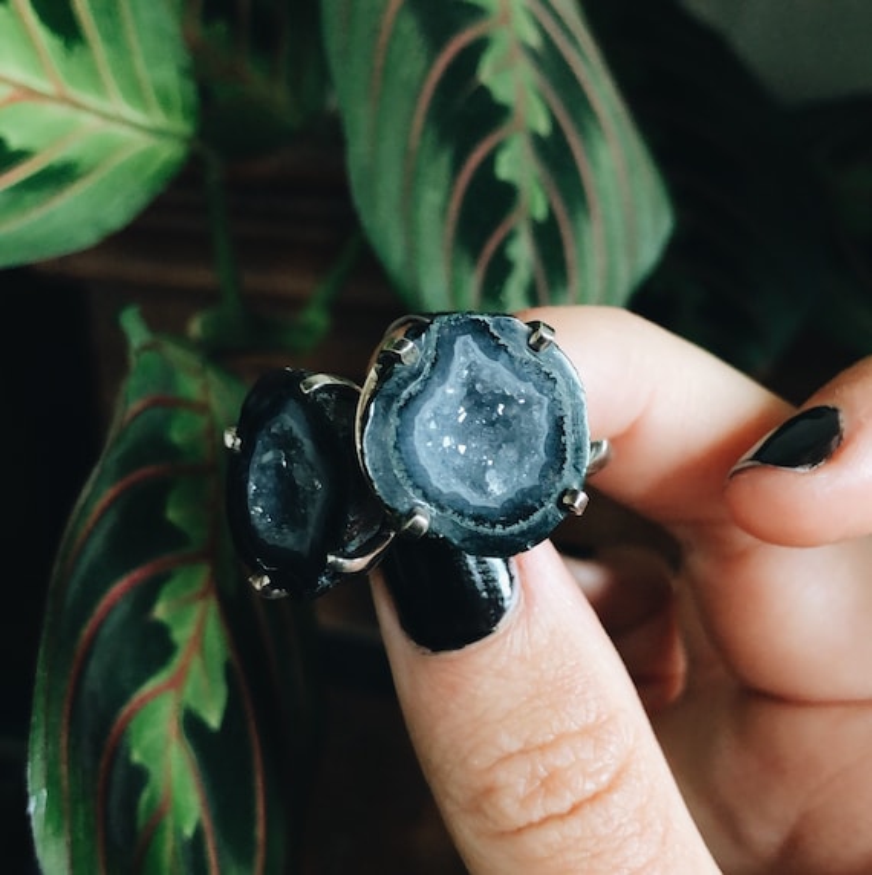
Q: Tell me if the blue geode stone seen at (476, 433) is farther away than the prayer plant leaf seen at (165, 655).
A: no
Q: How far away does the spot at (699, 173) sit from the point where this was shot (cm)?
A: Looks like 23.4 cm.
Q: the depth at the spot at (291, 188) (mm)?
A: Depth: 241 mm.
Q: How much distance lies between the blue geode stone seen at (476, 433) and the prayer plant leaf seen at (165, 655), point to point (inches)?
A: Somewhere around 2.1 in.
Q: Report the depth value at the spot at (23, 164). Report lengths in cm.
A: 16.5 cm, roughly.
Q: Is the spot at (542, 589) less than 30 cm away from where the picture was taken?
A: yes
